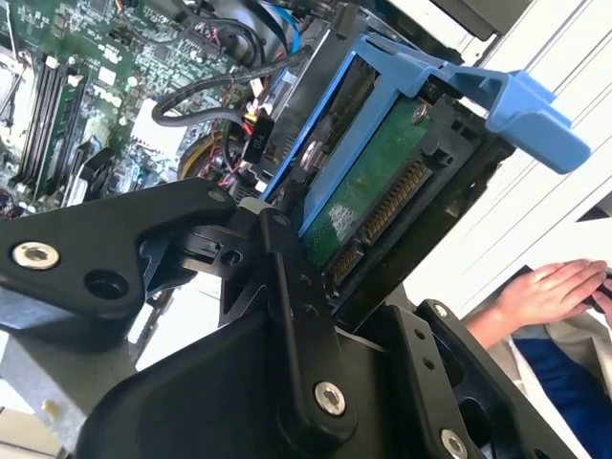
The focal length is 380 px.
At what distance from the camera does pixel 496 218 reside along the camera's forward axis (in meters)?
0.432

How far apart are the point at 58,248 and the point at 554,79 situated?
16.53 inches

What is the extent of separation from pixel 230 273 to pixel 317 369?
4.9cm

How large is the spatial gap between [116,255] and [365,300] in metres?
0.066

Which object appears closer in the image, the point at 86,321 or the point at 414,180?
the point at 86,321

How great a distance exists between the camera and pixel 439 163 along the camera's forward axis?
9.0 cm

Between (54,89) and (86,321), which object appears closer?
(86,321)

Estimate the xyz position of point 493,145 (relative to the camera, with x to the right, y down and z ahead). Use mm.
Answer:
(41, -18, 82)

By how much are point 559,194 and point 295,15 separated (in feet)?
1.154

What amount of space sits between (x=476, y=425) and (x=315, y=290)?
0.183ft

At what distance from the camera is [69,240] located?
7.1 cm

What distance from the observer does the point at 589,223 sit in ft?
1.741

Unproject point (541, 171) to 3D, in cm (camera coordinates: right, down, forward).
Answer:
(25.2, -6.0, 39.8)

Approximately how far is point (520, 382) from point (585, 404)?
0.239m

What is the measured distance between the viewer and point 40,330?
6.2cm

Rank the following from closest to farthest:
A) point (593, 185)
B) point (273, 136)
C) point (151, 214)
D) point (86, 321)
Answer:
1. point (86, 321)
2. point (151, 214)
3. point (273, 136)
4. point (593, 185)

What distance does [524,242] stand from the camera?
450 mm

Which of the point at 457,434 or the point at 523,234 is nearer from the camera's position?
the point at 457,434

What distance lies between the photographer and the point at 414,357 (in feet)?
0.289

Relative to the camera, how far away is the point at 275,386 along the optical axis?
68 mm

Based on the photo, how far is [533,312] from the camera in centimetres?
61.9

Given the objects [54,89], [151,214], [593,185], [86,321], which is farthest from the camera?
[593,185]

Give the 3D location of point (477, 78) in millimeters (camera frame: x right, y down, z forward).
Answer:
(40, -35, 87)
